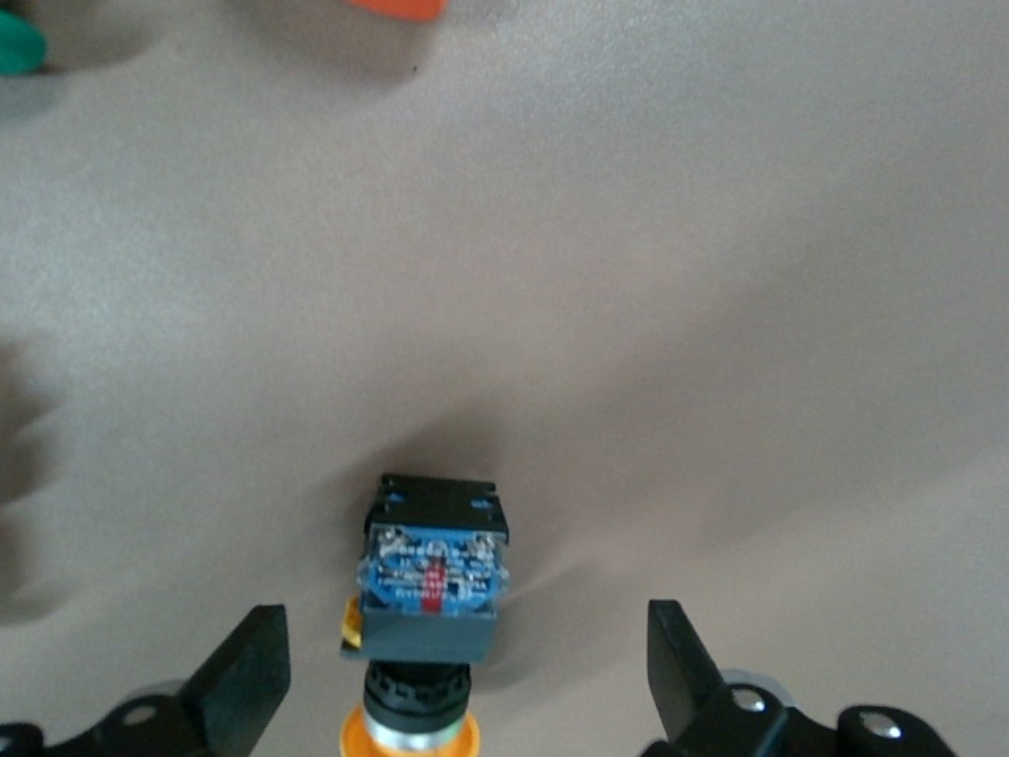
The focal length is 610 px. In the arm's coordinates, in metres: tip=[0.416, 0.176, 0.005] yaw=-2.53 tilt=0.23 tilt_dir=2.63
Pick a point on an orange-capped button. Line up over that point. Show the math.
Orange-capped button: pixel (428, 568)
Where the gripper would land: (471, 616)
Offset right in the picture ≈ -0.010 m
Offset up in the picture ≈ 0.020 m
Picture right, in the arm's axes = (cos(yaw), sin(yaw)) = (cos(-2.53), sin(-2.53)) = (-0.819, -0.574)
Picture up, in the arm's axes = (-sin(yaw), cos(yaw)) = (0.574, -0.819)
Move = offset right × picture right + offset up × picture up = -0.010 × (-0.819, -0.574) + 0.020 × (0.574, -0.819) = (0.020, -0.011) m
Goal = tip + move = (0.416, 0.176) + (0.020, -0.011) = (0.436, 0.165) m
Distance to move = √(0.020² + (-0.011)²) = 0.023 m
Lined up already (within 0.02 m)? 0.023 ≥ 0.02, so no
